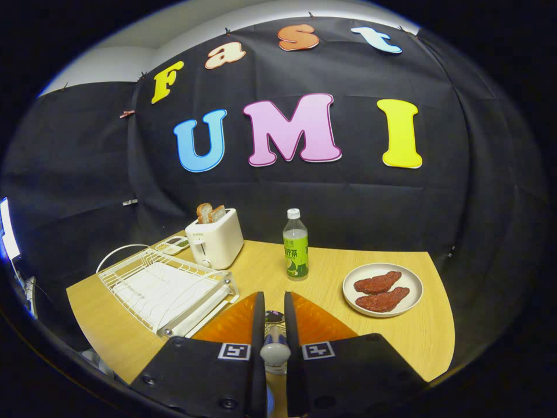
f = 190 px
So how far away from us is pixel <336, 188> in this picture?
approximately 642 mm
How far off is pixel <306, 326> from whoever took this picture?
approximately 87 mm
If you measured straight from the spoon at <275, 350> to the plate at <383, 288> with a ruler, what would you get?
approximately 396 mm
Range to the plate at <383, 288>?
approximately 348 mm
quick q: pixel <325, 276> under 210 mm from the cam? True or false?
false
Range to pixel <290, 125>?
approximately 618 mm
What's the camera depth reading for the spoon at <275, 350>?
approximately 63 mm
